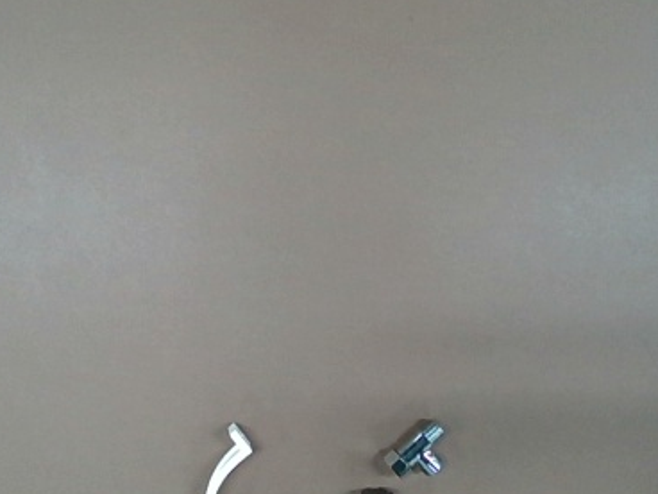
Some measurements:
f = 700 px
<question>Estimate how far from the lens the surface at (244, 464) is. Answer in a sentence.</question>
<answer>The distance between the lens and the surface at (244, 464) is 621 millimeters.</answer>
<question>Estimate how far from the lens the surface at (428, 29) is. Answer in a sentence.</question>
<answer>The distance between the lens and the surface at (428, 29) is 651 millimeters.</answer>
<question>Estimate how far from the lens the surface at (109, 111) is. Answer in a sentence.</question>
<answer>The distance between the lens and the surface at (109, 111) is 620 millimeters.</answer>
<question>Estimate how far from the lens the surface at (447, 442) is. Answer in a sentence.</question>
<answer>The distance between the lens and the surface at (447, 442) is 641 millimeters.</answer>
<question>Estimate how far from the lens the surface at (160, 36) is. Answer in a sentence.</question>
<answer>The distance between the lens and the surface at (160, 36) is 627 millimeters.</answer>
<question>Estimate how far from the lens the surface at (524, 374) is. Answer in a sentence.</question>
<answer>The distance between the lens and the surface at (524, 374) is 650 millimeters.</answer>
